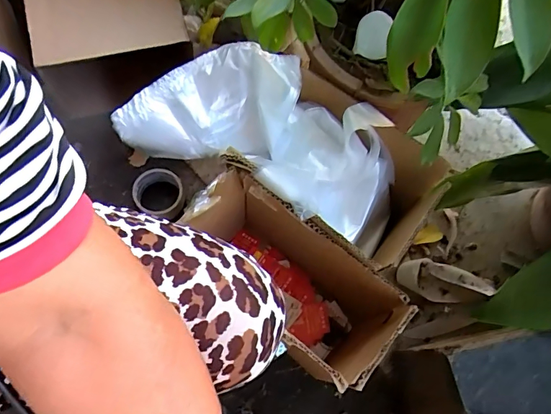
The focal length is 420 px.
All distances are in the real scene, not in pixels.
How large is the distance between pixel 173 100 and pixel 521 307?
0.538 metres

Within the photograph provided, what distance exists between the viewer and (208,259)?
0.320 metres

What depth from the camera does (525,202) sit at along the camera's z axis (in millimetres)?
825

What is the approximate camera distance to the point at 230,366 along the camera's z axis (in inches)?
11.82

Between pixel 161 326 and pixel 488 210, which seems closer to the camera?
pixel 161 326

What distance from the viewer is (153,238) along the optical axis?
0.336 m

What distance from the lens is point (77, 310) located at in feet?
0.751

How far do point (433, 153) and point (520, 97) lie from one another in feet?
0.405

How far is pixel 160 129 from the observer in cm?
58.0

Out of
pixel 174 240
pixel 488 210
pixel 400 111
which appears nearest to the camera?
pixel 174 240

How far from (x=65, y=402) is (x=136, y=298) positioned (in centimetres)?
6.8

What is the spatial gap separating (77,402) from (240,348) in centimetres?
10.8

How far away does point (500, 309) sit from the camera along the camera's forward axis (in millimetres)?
551

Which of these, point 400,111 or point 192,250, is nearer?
point 192,250

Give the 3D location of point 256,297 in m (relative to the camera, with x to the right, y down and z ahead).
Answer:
(-0.014, 0.068, 0.314)

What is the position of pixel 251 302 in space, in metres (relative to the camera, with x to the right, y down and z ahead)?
(-0.018, 0.071, 0.309)

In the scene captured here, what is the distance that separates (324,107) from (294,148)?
0.279 ft

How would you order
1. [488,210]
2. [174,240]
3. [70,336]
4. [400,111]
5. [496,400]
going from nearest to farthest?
[70,336]
[174,240]
[496,400]
[400,111]
[488,210]

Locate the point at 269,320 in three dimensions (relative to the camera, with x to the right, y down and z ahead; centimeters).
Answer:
(-0.5, 8.6, 31.6)

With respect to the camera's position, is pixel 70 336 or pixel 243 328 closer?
pixel 70 336

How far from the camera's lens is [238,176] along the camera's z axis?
0.555 m

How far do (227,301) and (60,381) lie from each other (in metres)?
0.114

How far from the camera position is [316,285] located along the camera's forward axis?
705 millimetres
